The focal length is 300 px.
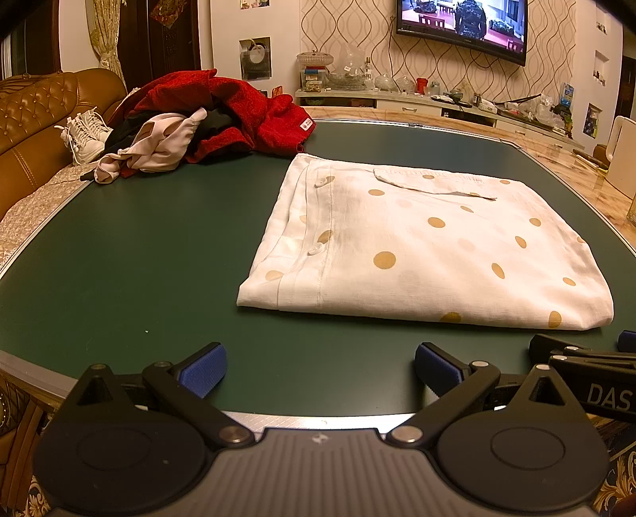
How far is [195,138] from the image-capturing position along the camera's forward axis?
370 millimetres

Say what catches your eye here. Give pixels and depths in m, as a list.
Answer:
- dotted shirt (430,246): 0.178 m

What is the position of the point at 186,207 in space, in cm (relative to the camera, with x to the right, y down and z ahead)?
(-14.6, -6.6, 28.3)

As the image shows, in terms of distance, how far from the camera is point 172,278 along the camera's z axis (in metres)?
0.201

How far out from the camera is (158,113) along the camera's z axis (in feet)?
1.180

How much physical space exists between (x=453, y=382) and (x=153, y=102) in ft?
1.645

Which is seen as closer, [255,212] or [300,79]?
[255,212]

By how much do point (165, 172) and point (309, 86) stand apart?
1.893 metres

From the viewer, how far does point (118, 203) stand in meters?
0.304

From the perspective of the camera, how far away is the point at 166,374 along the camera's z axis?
0.080m

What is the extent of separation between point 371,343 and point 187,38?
2.929 metres

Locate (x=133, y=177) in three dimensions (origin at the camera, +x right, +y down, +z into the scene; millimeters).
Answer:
(-296, -143, 370)

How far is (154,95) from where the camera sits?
1.115 feet

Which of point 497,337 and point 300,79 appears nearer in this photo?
point 497,337

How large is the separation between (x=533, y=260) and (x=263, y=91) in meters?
2.396

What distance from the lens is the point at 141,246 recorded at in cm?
23.2

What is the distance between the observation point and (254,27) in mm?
1720
